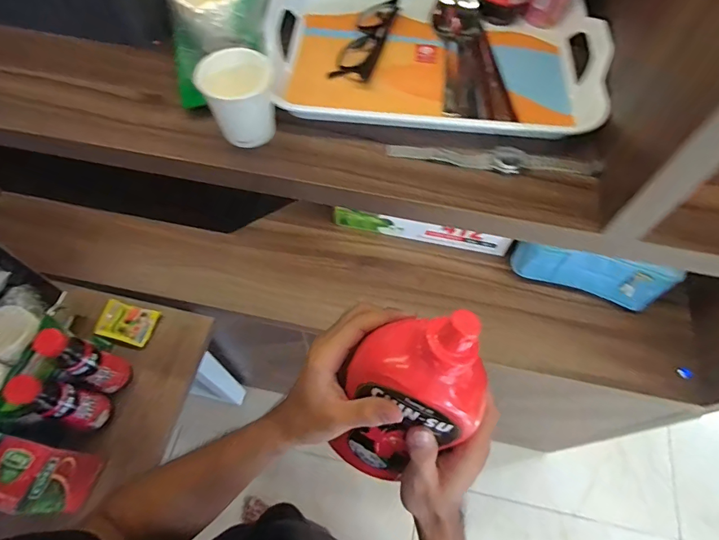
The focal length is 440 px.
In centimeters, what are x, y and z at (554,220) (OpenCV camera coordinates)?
(19.3, -4.9, 43.1)

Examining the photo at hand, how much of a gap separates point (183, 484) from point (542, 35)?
2.070ft

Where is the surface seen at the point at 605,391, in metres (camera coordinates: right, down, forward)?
(0.526, 0.259, 0.932)

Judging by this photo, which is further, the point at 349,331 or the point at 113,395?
the point at 113,395

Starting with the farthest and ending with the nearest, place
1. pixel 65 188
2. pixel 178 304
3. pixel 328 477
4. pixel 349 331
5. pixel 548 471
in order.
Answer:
pixel 548 471
pixel 328 477
pixel 65 188
pixel 178 304
pixel 349 331

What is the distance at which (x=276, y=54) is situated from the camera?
1.567ft

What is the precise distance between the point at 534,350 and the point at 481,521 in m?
0.77

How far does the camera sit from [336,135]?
0.45 m

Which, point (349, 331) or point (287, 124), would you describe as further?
point (287, 124)

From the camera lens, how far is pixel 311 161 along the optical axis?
443 millimetres

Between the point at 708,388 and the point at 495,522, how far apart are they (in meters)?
0.81

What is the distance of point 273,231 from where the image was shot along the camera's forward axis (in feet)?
2.99

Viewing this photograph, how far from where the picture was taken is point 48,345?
570 millimetres

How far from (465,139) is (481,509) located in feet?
4.14

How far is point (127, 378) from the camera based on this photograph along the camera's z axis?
2.348 ft

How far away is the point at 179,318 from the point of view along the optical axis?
0.79 m

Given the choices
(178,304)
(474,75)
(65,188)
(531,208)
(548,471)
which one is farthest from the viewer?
(548,471)

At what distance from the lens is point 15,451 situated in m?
0.56

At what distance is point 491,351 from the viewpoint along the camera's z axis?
2.812ft

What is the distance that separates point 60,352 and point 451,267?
65.9cm

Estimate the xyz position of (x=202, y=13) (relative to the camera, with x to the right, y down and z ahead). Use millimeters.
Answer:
(-140, -229, 389)

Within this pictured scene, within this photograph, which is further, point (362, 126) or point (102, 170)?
point (102, 170)

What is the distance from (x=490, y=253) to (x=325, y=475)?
76.4cm
